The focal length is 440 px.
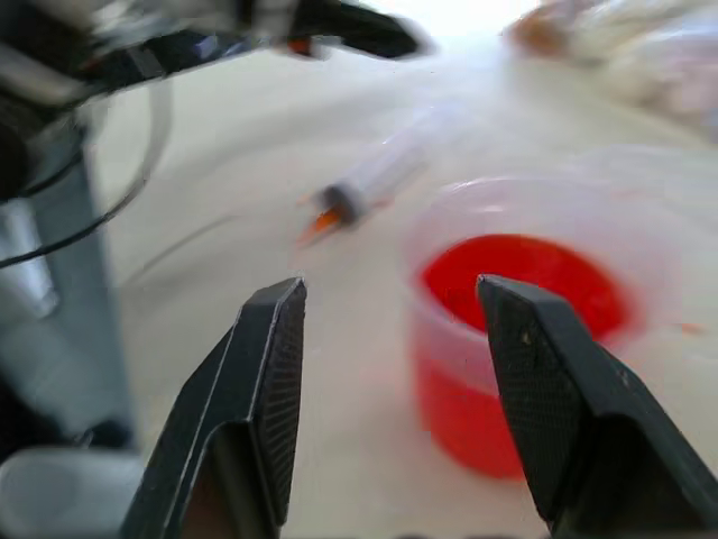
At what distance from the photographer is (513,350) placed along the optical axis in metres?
0.082

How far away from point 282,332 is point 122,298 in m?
0.293

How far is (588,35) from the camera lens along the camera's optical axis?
45.1 cm

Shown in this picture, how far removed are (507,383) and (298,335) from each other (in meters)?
0.041

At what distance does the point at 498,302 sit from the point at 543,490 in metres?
0.036

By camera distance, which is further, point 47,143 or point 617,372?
point 47,143

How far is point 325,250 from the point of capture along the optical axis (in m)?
0.322

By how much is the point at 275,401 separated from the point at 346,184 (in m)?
0.289

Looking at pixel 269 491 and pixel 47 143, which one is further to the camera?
pixel 47 143

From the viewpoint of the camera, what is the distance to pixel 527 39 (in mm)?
508

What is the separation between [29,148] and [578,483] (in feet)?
0.955

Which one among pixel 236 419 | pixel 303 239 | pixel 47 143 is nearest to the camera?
pixel 236 419

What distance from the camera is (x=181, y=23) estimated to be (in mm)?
232

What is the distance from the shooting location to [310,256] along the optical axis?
12.63 inches

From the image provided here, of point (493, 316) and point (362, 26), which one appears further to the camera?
point (362, 26)

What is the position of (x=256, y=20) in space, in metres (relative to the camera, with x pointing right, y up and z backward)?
(-0.053, 0.136, -0.240)

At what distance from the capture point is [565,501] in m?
0.066

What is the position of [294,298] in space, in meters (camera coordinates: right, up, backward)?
(-0.011, -0.006, -0.086)

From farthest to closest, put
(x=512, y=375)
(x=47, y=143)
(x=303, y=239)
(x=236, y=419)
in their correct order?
(x=303, y=239) → (x=47, y=143) → (x=512, y=375) → (x=236, y=419)

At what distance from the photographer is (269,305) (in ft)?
0.254

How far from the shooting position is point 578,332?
0.070 m

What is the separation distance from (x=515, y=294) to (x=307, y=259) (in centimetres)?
24.4

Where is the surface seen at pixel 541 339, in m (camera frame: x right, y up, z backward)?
(0.030, -0.011, -0.071)
